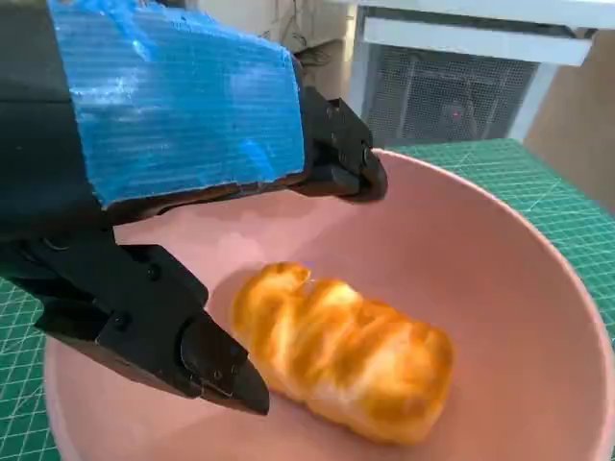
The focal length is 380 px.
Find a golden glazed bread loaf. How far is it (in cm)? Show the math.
Pixel: (368, 367)
Endpoints: (235, 299), (443, 405)
Span in pixels = √((443 − 235)² + (405 − 299)²) = 233 px
True span ≈ 10.4 cm
Distance = focal length × true span ÷ span in pixels = 380 × 10.4 ÷ 233 = 17.0 cm
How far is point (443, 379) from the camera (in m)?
0.16
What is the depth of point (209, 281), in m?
0.21
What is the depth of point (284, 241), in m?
0.24
